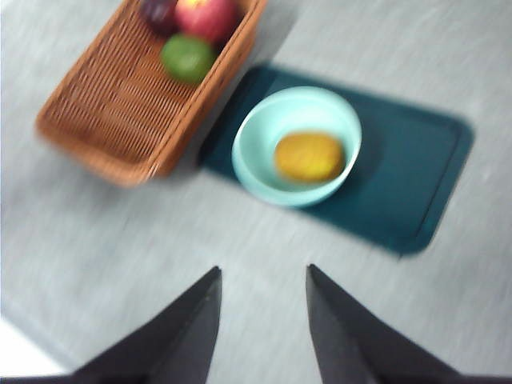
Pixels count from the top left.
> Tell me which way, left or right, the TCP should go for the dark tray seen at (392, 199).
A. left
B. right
B.
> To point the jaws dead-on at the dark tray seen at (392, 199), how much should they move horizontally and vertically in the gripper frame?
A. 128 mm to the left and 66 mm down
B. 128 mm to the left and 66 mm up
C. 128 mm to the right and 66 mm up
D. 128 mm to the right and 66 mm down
D.
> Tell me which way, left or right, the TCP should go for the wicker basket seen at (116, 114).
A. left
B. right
A.
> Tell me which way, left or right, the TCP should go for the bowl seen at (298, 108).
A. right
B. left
A.
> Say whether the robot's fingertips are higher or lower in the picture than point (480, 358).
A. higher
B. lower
A.
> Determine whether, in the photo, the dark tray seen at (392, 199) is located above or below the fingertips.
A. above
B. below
A.
